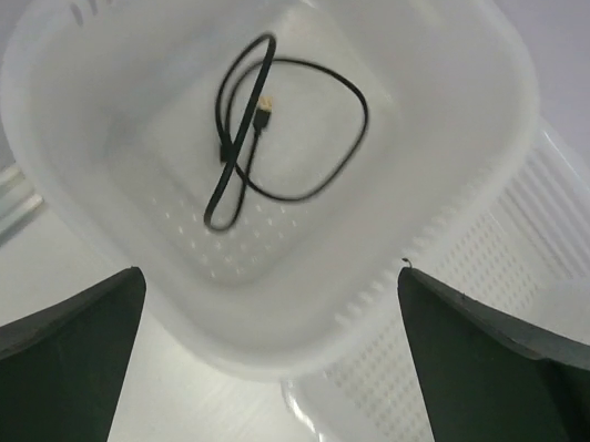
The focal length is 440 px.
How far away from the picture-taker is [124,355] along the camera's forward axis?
12.8cm

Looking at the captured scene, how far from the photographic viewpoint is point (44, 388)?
0.083 meters

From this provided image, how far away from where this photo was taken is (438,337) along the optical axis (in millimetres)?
115

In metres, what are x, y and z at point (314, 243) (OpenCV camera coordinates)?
(0.016, 0.022, 0.420)

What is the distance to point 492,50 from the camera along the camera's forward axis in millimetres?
356

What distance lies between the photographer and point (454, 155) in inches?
15.78

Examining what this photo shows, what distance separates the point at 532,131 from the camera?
338 mm

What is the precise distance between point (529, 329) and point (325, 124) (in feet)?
1.218

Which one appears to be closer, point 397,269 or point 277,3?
point 397,269

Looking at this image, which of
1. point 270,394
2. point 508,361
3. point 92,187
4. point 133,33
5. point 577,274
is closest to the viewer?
point 508,361

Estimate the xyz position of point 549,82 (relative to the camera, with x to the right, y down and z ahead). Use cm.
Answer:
(21.6, -11.8, 37.9)

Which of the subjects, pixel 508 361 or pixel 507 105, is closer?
pixel 508 361

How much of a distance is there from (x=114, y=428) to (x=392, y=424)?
0.899 feet

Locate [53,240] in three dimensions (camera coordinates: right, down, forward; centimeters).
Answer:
(-21.2, 1.7, 36.4)

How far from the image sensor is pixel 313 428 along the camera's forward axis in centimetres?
43.3

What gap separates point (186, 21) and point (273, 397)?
1.150ft

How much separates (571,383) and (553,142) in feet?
1.288

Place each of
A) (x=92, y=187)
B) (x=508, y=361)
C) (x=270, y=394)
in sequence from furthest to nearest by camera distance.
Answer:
(x=270, y=394) > (x=92, y=187) > (x=508, y=361)

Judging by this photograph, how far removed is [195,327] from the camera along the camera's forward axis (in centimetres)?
26.6

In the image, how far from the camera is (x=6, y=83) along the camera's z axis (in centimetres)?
22.4

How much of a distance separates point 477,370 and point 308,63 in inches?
15.50

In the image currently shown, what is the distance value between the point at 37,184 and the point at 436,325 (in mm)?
220
